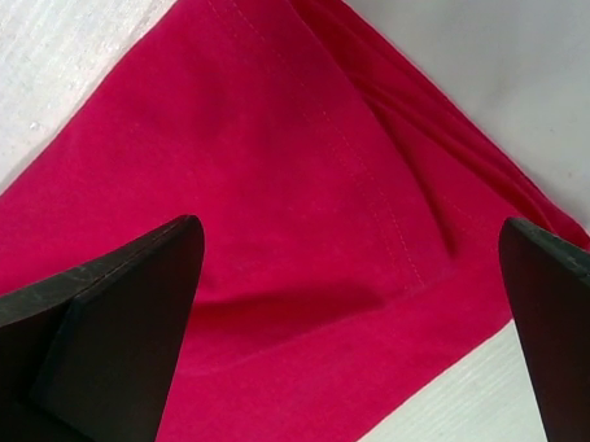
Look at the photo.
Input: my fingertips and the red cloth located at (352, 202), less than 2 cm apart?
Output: no
